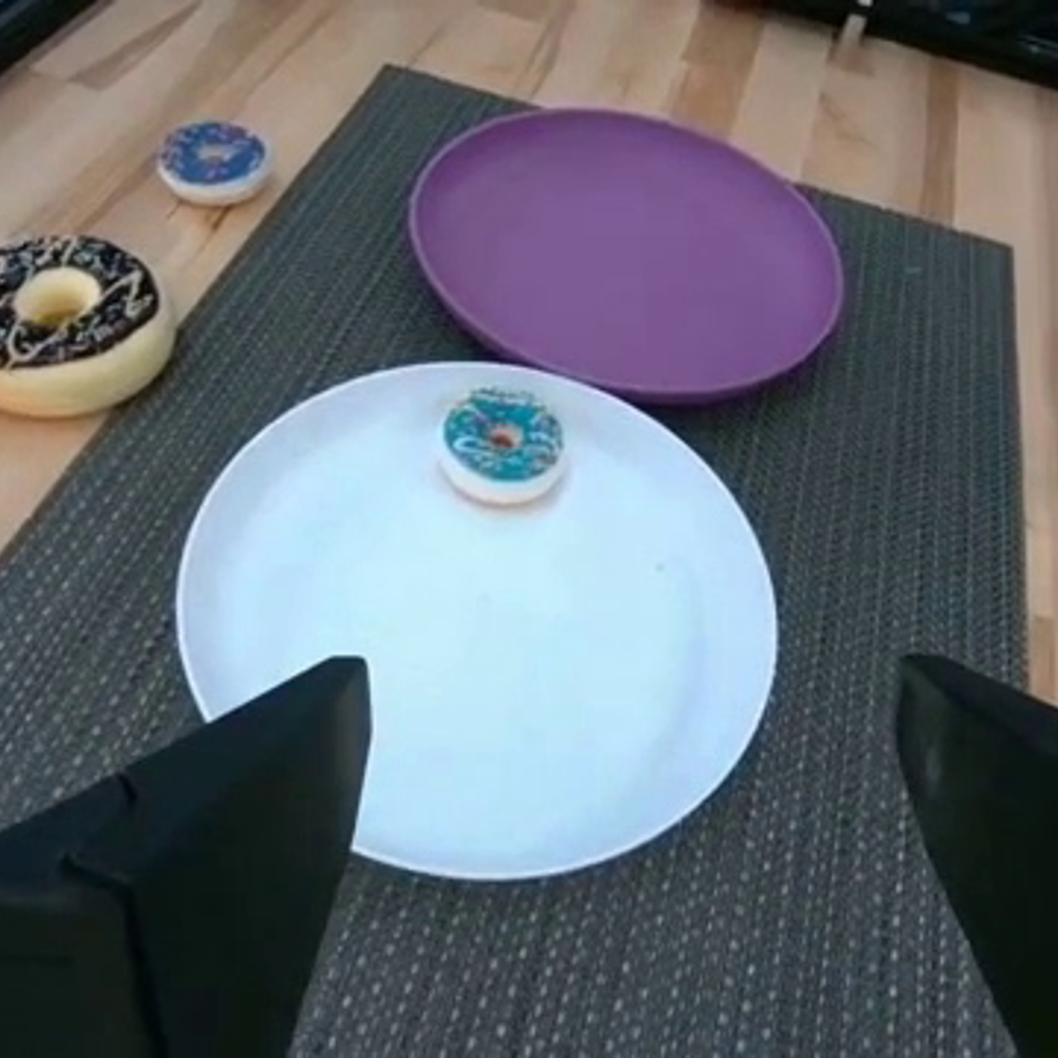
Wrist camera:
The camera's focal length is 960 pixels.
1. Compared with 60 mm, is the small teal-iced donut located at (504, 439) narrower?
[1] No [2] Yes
2
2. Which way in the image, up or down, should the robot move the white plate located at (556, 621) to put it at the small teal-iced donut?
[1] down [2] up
2
